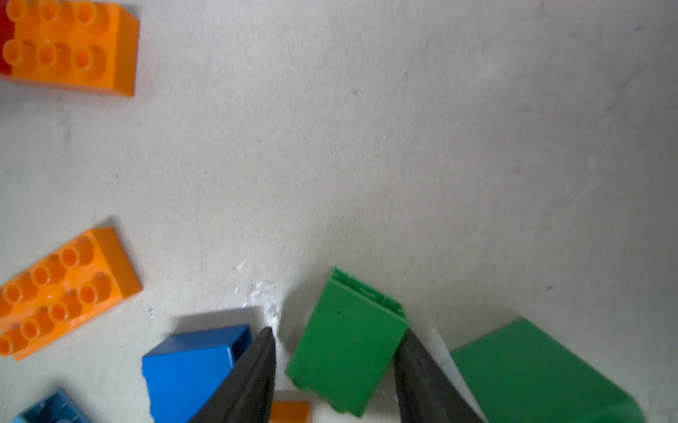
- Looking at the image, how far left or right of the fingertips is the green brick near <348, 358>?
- That's 0.4 cm right.
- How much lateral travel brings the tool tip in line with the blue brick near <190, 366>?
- About 5.7 cm left, I think.
